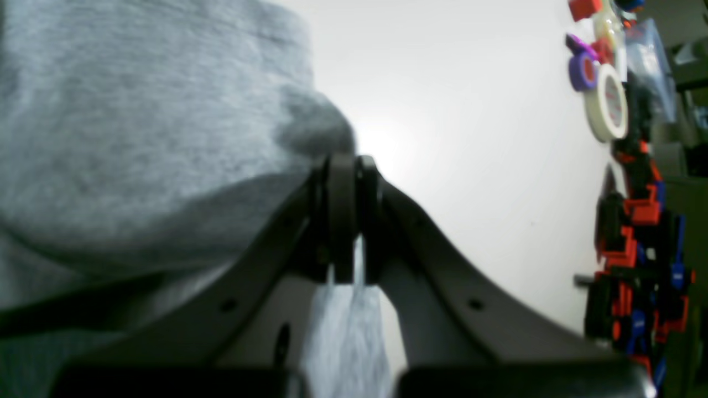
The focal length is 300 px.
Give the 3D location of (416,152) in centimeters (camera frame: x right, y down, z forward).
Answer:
(4.9, -3.7, 23.9)

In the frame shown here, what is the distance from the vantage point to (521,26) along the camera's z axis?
363mm

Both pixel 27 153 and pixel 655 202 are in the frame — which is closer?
pixel 27 153

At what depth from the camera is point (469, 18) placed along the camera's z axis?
0.981 feet

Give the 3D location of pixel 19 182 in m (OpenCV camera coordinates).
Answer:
(-0.113, -0.006, 0.100)

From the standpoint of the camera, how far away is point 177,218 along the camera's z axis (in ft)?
0.392

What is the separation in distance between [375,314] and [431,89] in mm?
185

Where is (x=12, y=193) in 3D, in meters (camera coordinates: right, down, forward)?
(-0.114, -0.002, 0.099)

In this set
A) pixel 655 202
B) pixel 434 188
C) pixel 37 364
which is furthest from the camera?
pixel 655 202

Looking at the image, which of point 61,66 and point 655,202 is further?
point 655,202

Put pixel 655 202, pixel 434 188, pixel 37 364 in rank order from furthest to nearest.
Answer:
pixel 655 202 > pixel 434 188 > pixel 37 364

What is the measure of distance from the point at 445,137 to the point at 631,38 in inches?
20.69

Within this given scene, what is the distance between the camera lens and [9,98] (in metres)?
0.100

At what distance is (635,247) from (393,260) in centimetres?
50.7

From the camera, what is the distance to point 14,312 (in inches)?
3.82

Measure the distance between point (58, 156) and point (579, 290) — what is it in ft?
1.625

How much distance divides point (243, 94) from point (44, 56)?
6.8 centimetres

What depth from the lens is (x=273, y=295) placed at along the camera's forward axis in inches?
2.53

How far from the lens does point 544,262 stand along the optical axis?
1.125 ft

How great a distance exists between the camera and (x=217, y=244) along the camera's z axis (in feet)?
0.416

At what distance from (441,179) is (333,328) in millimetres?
147

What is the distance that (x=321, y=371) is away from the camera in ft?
0.559

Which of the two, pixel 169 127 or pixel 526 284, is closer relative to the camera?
pixel 169 127
